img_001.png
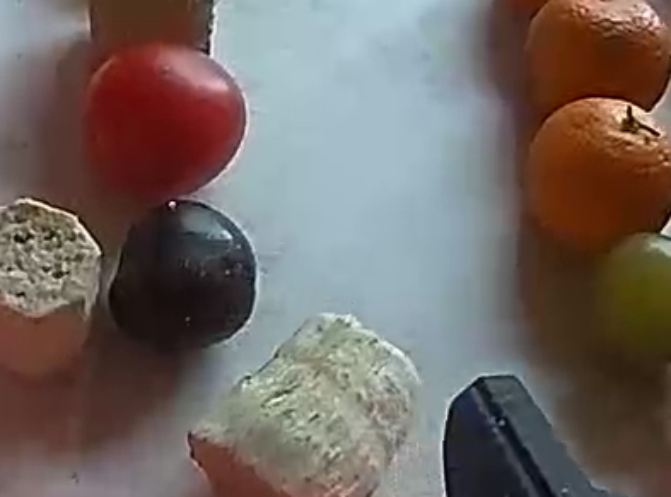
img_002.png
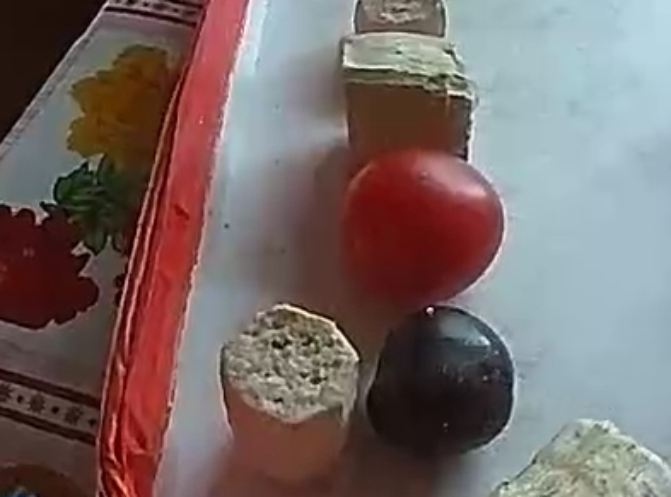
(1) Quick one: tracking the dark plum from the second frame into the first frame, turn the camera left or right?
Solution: left
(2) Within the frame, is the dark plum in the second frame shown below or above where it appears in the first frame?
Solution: below
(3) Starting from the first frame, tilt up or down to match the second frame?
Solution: up
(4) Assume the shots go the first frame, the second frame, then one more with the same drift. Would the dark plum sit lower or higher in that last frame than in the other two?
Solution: lower
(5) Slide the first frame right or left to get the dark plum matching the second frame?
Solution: right
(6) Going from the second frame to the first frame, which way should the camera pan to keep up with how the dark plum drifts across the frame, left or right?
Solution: left
